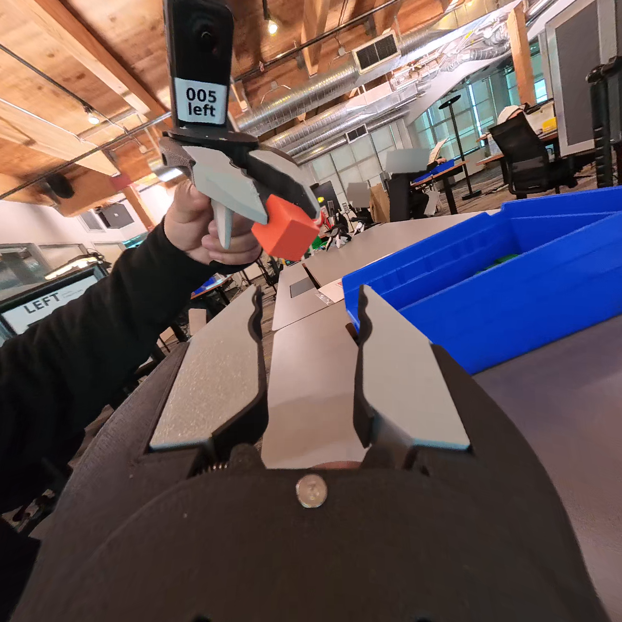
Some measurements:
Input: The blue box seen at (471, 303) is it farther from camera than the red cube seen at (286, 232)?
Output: yes
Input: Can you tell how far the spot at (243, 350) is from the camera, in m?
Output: roughly 0.089 meters
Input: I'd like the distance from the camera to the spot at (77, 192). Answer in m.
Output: roughly 4.416 meters
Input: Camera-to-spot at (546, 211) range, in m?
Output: roughly 0.346 meters
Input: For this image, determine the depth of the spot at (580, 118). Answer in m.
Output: roughly 0.636 meters
